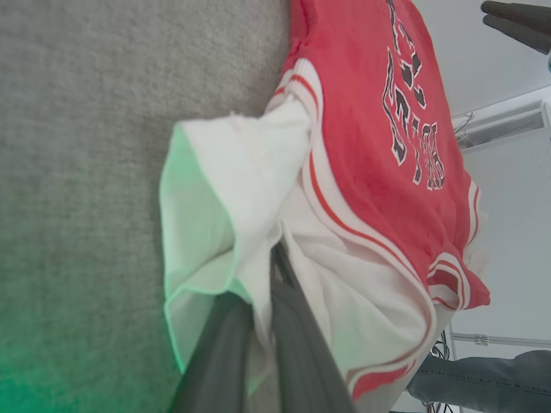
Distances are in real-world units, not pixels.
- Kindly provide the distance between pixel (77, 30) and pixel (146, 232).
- ~52 millimetres
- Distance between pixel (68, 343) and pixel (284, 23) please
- ~135 millimetres
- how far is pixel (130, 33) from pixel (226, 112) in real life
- ~35 millimetres
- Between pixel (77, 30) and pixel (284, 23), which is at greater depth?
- Pixel (284, 23)
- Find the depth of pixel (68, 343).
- ~61 millimetres
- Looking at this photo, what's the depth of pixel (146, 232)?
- ~73 millimetres
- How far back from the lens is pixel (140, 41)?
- ~74 millimetres
